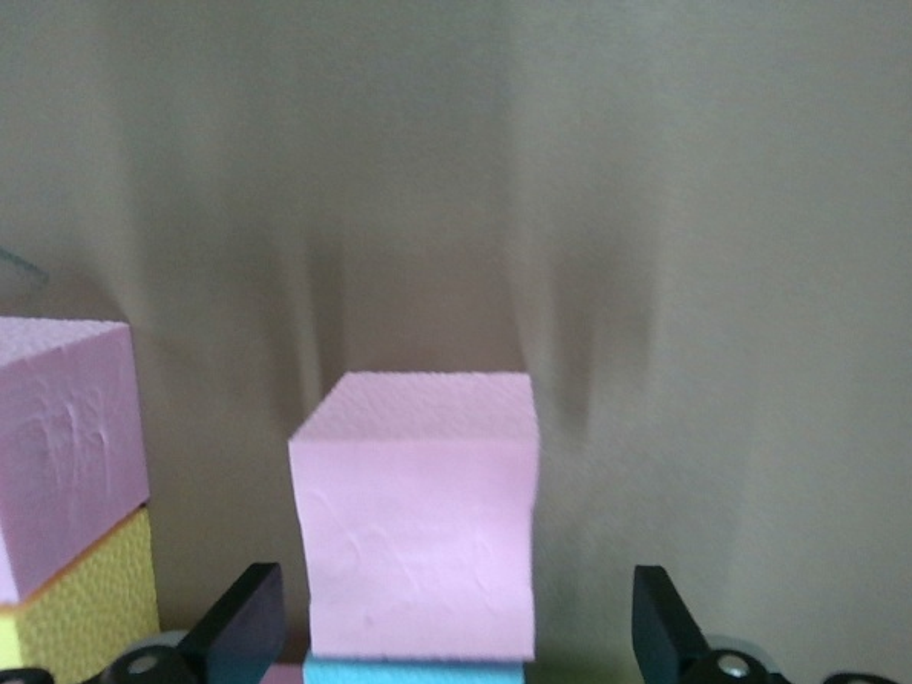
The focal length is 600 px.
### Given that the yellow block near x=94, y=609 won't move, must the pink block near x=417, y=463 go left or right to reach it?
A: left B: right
A

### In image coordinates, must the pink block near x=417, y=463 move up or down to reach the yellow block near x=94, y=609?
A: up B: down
B

